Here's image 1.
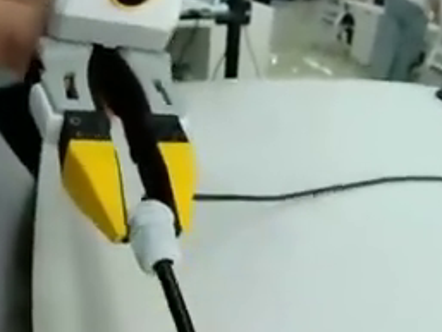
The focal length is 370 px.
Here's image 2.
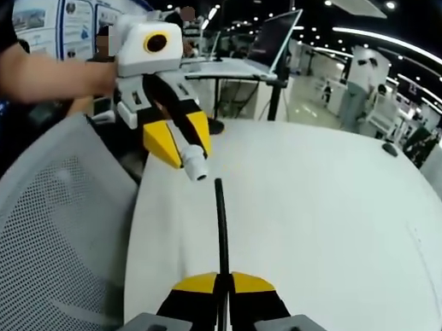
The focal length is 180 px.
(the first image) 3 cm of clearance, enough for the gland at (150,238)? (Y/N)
Y
